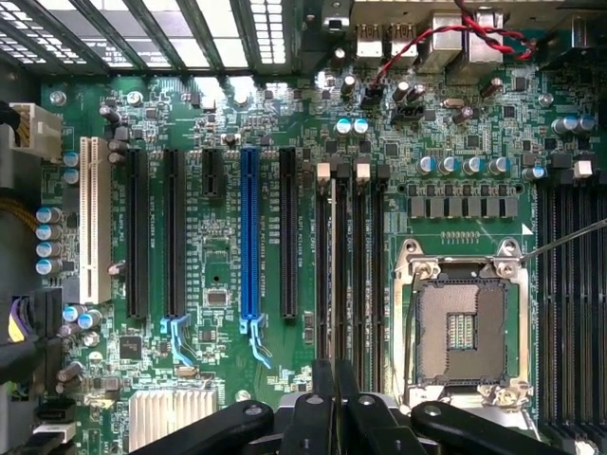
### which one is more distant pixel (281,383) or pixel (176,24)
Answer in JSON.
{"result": "pixel (281,383)"}

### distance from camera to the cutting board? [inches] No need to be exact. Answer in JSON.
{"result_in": null}

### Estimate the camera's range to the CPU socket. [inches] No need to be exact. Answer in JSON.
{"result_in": 8}

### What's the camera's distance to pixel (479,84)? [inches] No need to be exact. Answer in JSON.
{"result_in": 8}

